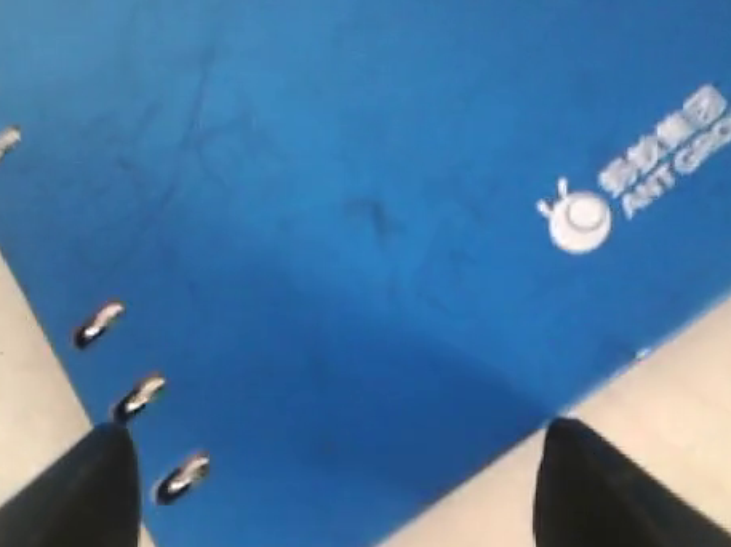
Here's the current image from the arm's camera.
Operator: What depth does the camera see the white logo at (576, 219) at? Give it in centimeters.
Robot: 13.2 centimeters
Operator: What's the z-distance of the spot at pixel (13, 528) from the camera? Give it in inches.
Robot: 3.3 inches
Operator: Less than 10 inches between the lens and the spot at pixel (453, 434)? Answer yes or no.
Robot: yes
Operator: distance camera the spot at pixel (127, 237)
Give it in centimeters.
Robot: 16.7 centimeters
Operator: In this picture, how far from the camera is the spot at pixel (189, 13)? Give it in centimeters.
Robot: 16.8 centimeters
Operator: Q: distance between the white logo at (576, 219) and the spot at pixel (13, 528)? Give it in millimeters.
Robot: 94 millimeters
